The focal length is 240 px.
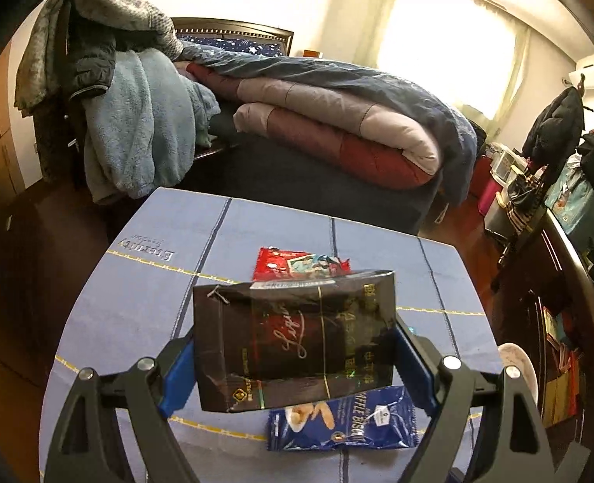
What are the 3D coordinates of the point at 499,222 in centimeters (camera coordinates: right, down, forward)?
(168.1, -18.0, 144.8)

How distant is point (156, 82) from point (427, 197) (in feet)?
2.18

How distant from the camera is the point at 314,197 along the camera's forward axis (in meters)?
0.57

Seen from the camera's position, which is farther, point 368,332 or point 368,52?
point 368,52

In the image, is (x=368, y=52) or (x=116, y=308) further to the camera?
(x=368, y=52)

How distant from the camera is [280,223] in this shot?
1.128 feet

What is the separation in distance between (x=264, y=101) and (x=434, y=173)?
0.46m

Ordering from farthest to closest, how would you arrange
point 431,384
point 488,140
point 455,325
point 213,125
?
1. point 488,140
2. point 213,125
3. point 455,325
4. point 431,384

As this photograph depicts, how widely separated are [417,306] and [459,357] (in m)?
0.10

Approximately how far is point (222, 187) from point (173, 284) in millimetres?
565

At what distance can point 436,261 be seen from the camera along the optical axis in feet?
1.17

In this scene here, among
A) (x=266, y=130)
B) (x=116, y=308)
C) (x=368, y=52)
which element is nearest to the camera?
(x=116, y=308)

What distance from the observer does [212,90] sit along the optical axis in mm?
656

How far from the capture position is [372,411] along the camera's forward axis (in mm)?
171

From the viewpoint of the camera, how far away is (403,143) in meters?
0.40

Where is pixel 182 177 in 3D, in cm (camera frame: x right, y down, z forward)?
(-27.8, -15.7, 51.7)

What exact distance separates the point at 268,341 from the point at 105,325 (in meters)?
0.22

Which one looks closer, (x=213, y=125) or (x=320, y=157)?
(x=320, y=157)

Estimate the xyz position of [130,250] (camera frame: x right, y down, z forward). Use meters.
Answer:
(-0.215, 0.010, 0.253)

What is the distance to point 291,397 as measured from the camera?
0.08m

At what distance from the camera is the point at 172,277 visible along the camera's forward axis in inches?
9.54

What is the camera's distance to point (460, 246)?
1350mm

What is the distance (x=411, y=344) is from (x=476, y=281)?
149.9 cm
